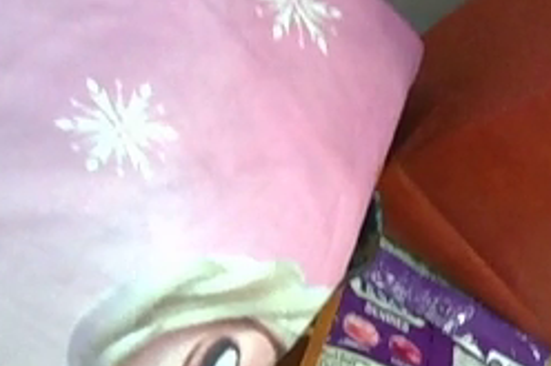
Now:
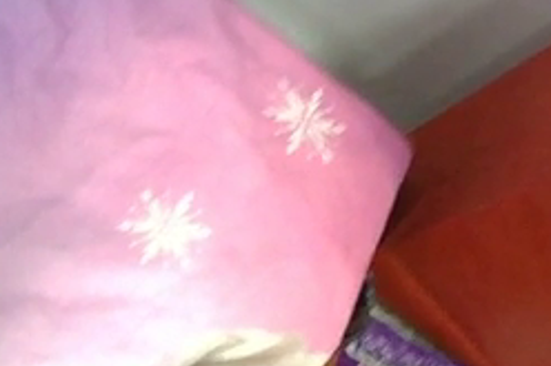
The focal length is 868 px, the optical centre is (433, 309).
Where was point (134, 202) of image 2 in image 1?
[76, 94]
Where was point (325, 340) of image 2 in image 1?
[326, 270]
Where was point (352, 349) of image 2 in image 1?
[358, 285]
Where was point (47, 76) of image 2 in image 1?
out of view
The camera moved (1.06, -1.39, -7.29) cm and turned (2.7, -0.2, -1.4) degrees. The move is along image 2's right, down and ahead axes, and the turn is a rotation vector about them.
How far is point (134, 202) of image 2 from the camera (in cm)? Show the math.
Same point in image 1: (76, 94)
Lens distortion: small
Corrected for the turn = (76, 94) rotated by (-2.7, 0.2, 1.4) degrees = (88, 129)
Shift in y = 129 − 202 = -73 px
Pixels from centre = 129 − 309 = -180 px
Depth = (focal length × move down − pixels from centre × move ahead) / shift = (868 × (-1.39) − (-180) × (-7.29)) / (-73) = (-1206.52 − 1312.2) / (-73) = -2518.72 / (-73) = 34.5 cm
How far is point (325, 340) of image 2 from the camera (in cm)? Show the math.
Same point in image 1: (326, 270)
Lens distortion: small
Corrected for the turn = (326, 270) rotated by (-2.7, 0.2, 1.4) degrees = (330, 308)
Shift in y = 308 − 340 = -32 px
Pixels from centre = 308 − 309 = -1 px
Depth = (focal length × move down − pixels from centre × move ahead) / shift = (868 × (-1.39) − (-1) × (-7.29)) / (-32) = (-1206.52 − 7.29) / (-32) = -1213.81 / (-32) = 37.9 cm
